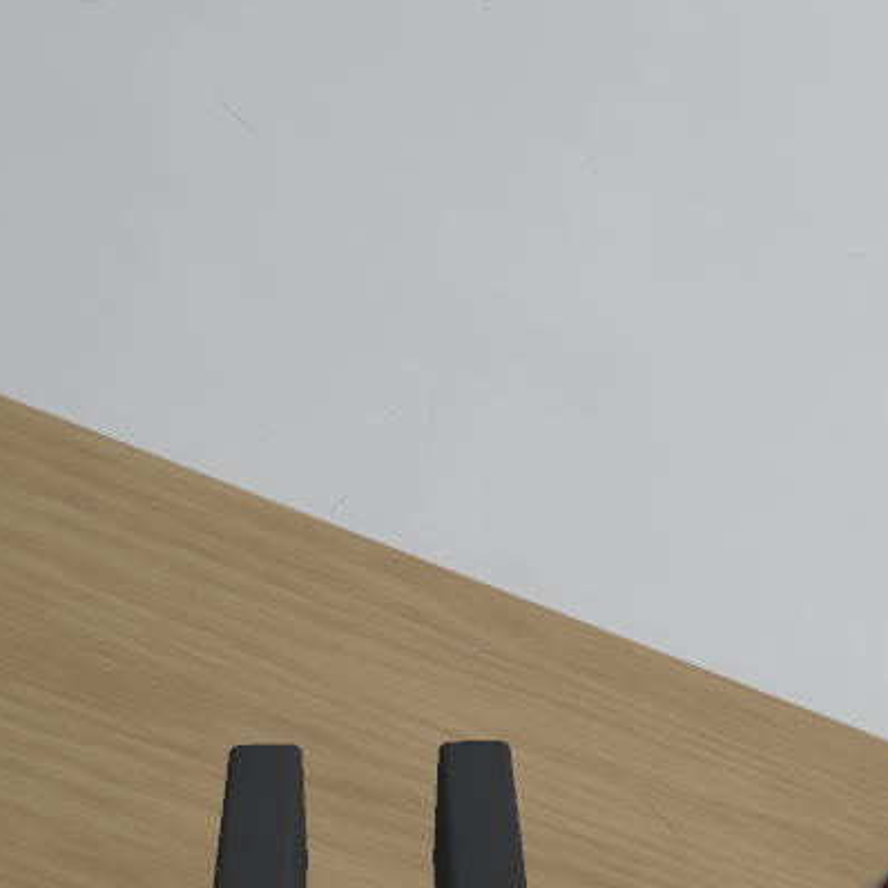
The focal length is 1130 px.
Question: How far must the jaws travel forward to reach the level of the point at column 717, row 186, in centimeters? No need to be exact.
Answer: 12 cm

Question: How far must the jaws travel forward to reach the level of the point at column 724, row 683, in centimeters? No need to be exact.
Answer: 6 cm

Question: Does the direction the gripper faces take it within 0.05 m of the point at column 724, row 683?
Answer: no

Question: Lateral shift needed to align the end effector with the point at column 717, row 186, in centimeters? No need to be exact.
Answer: right by 7 cm

